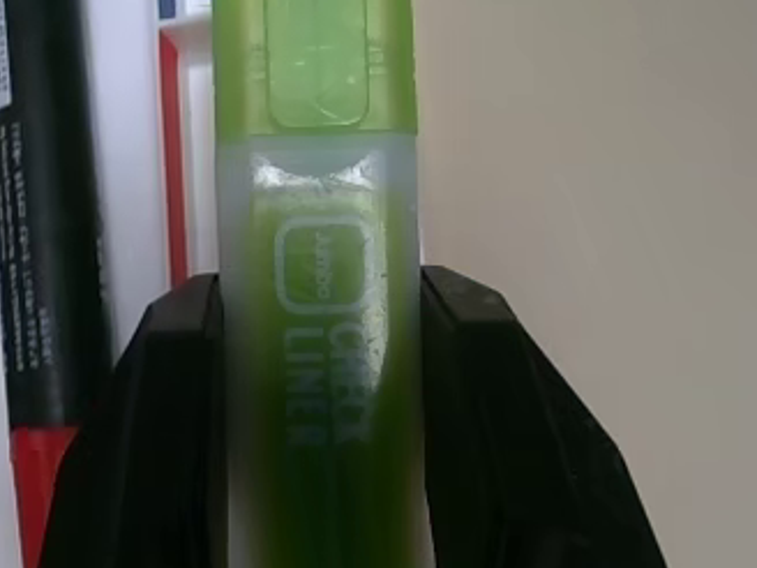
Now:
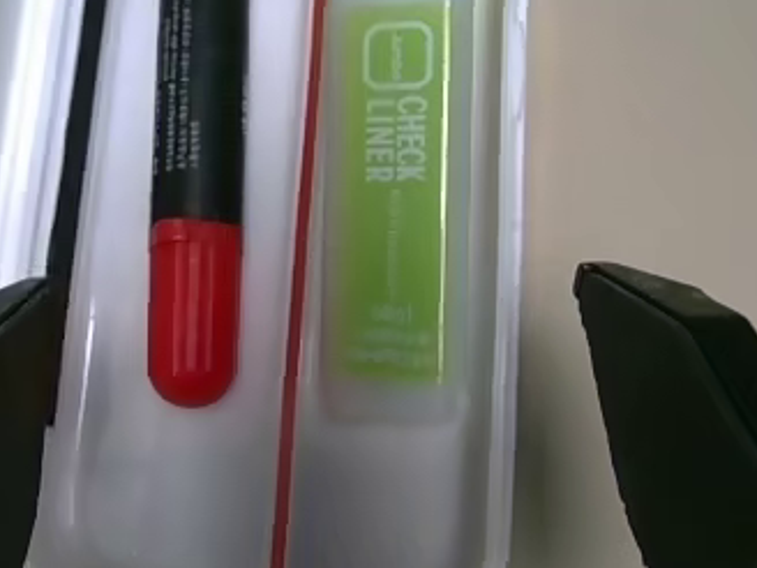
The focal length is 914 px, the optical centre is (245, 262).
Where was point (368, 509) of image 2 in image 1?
out of view
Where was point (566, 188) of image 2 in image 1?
hidden
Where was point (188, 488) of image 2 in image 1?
out of view
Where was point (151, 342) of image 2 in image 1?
out of view
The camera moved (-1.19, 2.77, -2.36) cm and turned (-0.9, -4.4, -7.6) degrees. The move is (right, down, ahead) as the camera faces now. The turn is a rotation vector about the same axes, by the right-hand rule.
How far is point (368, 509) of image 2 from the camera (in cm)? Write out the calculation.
Same point in image 1: out of view, so can't triangulate
Depth by eye ≈ 16.0 cm
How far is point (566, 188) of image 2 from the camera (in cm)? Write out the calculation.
Same point in image 1: hidden, so can't triangulate
Depth by eye ≈ 16.8 cm
